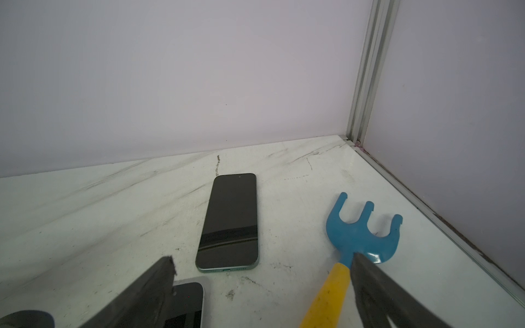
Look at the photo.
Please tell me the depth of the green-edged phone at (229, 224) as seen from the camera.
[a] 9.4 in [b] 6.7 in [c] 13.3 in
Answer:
a
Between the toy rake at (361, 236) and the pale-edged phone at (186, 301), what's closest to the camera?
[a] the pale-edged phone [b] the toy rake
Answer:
a
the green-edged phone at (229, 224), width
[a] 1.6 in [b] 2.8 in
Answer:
b
